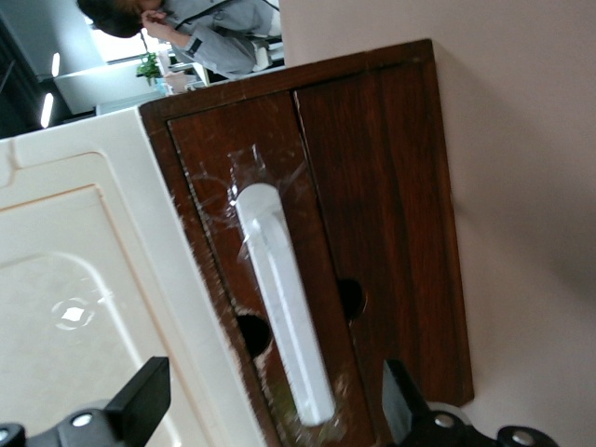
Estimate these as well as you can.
Distance from the fingertips to the long white bar handle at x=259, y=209: 108 mm.
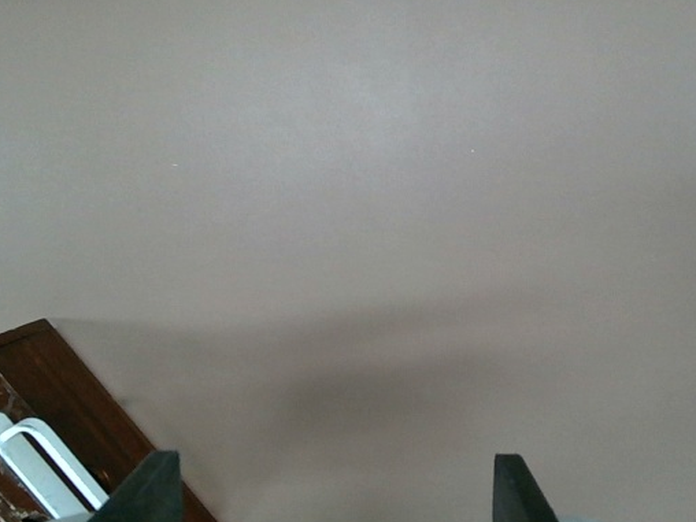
Distance from the fingertips to the long white bar handle: 434 mm.
